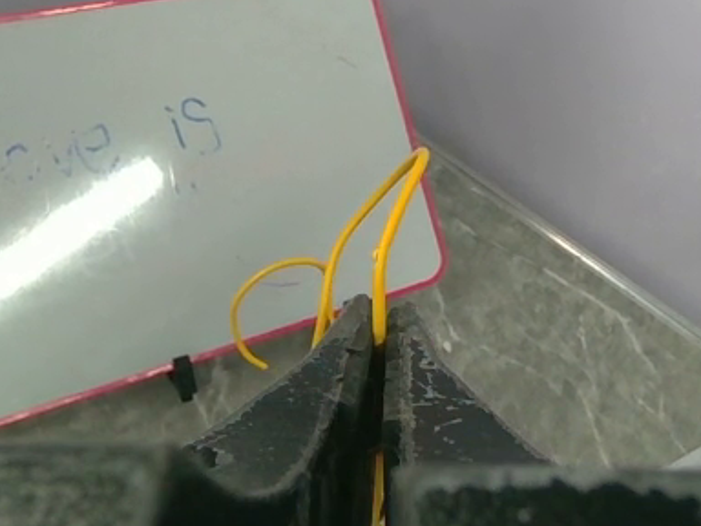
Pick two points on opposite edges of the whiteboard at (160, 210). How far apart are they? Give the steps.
Actual size ≈ 29.5 cm
Endpoints: (100, 4), (204, 358)
Apparent size = √((204 − 100)² + (358 − 4)²) = 369 px
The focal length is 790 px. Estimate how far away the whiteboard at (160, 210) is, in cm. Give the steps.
Distance = focal length × actual size ÷ apparent size = 790 × 29.5 ÷ 369 = 63.2 cm
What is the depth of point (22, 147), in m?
0.598
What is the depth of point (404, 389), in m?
0.099
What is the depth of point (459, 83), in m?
0.917
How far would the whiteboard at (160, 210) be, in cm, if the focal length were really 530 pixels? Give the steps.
Distance = focal length × actual size ÷ apparent size = 530 × 29.5 ÷ 369 = 42.4 cm
